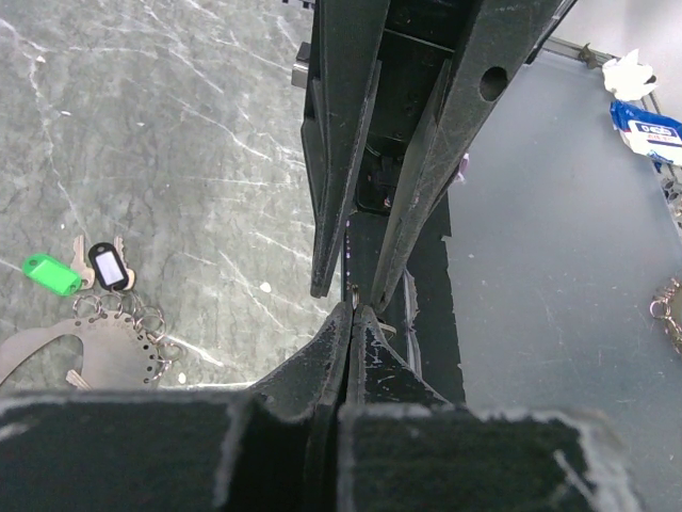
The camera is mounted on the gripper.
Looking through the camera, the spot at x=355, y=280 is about forty-seven centimetres away.
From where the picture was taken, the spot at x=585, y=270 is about fifty-five centimetres away.
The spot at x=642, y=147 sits sixty-eight centimetres from the camera.
